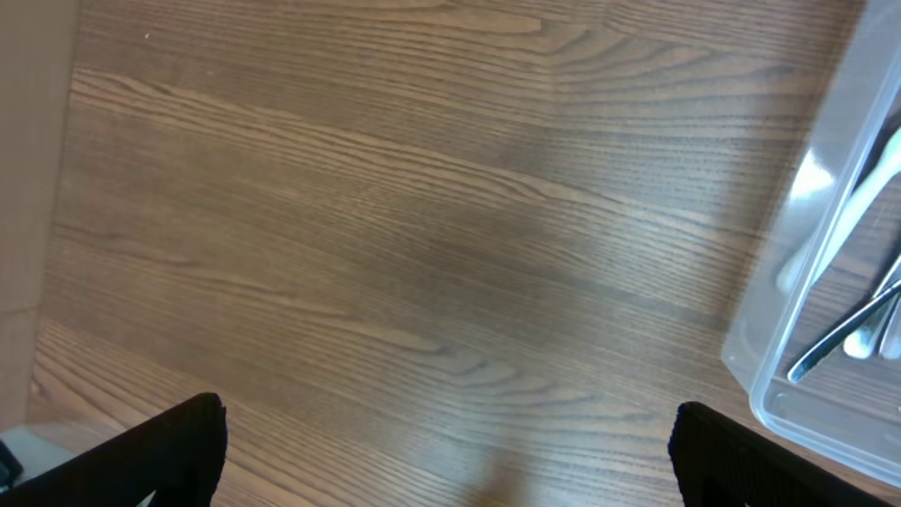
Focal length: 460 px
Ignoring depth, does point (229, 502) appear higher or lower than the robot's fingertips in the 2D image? Lower
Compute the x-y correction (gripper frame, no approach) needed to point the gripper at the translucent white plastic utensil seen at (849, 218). Right 29.0 cm; down 4.9 cm
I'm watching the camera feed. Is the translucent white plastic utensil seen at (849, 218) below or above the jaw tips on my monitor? Above
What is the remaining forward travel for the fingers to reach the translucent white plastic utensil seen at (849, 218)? Around 23.7 cm
